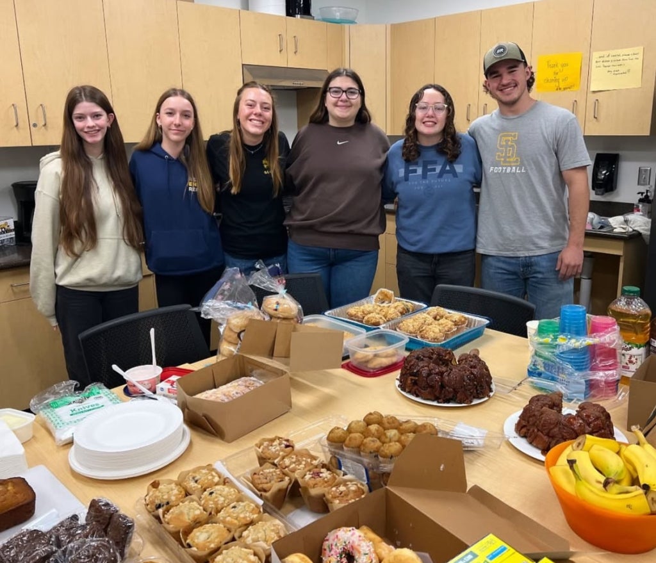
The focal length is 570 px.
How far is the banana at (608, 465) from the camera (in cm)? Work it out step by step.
Endpoints: (592, 445), (626, 479)
Physical size ≈ 7.8 cm
Apparent size = √((626 - 592)² + (479 - 445)²) = 48 px
Distance = focal length × physical size / apparent size = 570 × 7.8 / 48 = 92.6 cm
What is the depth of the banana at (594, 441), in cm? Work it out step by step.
Endpoints: (573, 442), (619, 444)
Physical size ≈ 8.1 cm
Apparent size = √((619 - 573)² + (444 - 442)²) = 46 px
Distance = focal length × physical size / apparent size = 570 × 8.1 / 46 = 100.4 cm
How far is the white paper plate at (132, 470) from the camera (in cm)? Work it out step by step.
Endpoints: (69, 465), (190, 443)
Physical size ≈ 25.0 cm
Apparent size = √((190 - 69)² + (465 - 443)²) = 123 px
Distance = focal length × physical size / apparent size = 570 × 25.0 / 123 = 115.9 cm
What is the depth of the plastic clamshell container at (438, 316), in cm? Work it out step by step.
Endpoints: (382, 328), (486, 328)
Physical size ≈ 33.0 cm
Apparent size = 486 - 382 = 104 px
Distance = focal length × physical size / apparent size = 570 × 33.0 / 104 = 180.9 cm
